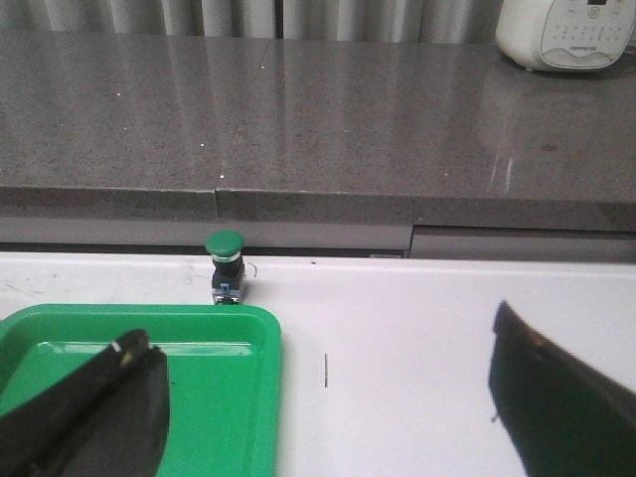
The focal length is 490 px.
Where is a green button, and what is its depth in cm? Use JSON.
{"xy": [226, 242], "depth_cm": 48.8}
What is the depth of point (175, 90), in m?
0.779
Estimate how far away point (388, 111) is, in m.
0.733
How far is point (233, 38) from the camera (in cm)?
104.2
